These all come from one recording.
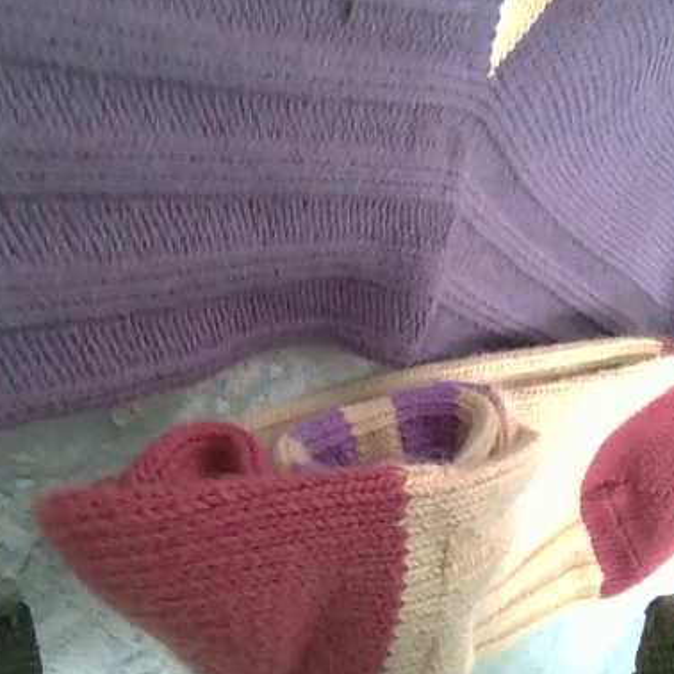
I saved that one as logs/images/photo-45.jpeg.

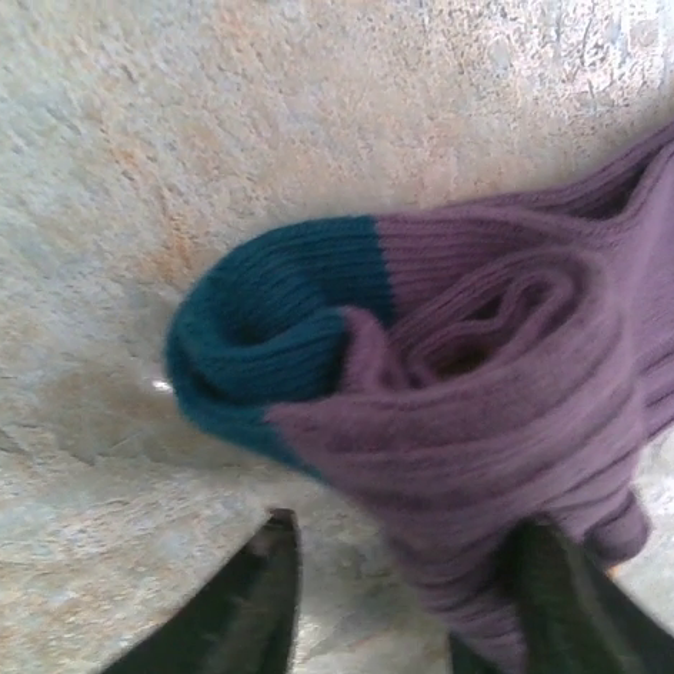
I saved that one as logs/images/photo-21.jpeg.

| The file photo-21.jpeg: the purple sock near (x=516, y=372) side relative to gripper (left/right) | right |
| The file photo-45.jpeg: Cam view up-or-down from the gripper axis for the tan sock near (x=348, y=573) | up |
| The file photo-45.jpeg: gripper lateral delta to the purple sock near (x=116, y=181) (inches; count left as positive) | 1 |
